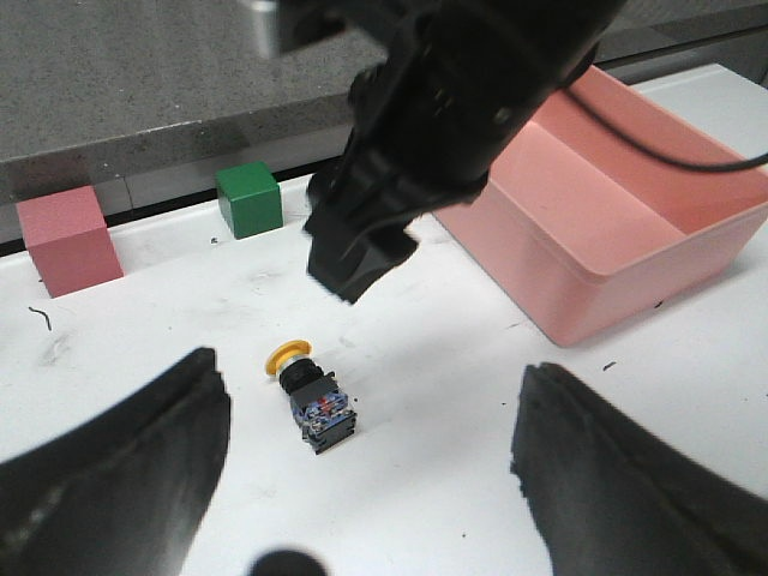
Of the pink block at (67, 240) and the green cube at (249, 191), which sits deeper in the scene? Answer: the green cube
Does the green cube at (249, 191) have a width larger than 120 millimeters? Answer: no
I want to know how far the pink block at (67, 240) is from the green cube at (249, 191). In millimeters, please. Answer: 152 millimeters
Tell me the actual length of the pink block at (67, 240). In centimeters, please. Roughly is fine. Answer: 8 centimeters
